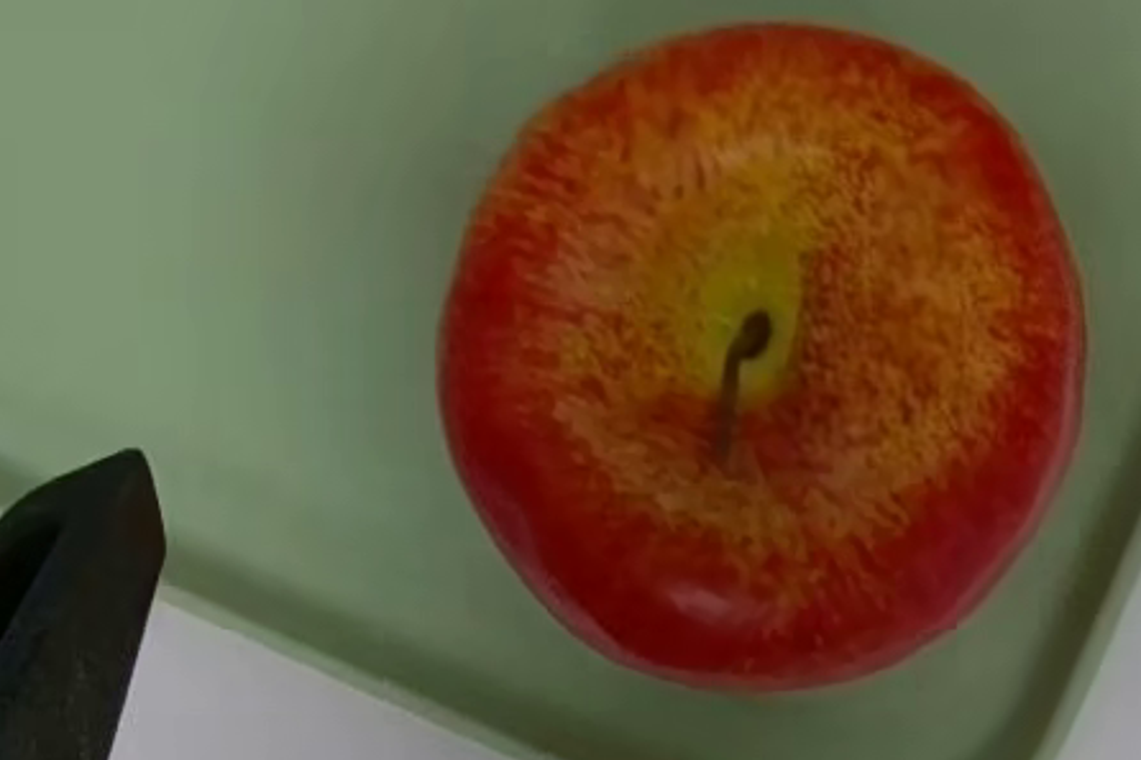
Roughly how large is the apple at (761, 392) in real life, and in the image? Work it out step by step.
Physical size ≈ 7.3 cm
Opposite edges: (761, 24), (761, 689)
Apparent size = 689 - 24 = 665 px
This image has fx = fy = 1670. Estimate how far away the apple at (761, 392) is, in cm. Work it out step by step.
Distance from the camera = focal length * physical size / apparent size = 1670 * 7.3 / 665 = 18.3 cm
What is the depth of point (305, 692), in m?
0.27
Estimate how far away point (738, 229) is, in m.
0.18
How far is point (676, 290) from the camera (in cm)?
18.1
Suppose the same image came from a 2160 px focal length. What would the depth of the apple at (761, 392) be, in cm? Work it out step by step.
Distance from the camera = focal length * physical size / apparent size = 2160 * 7.3 / 665 = 23.7 cm
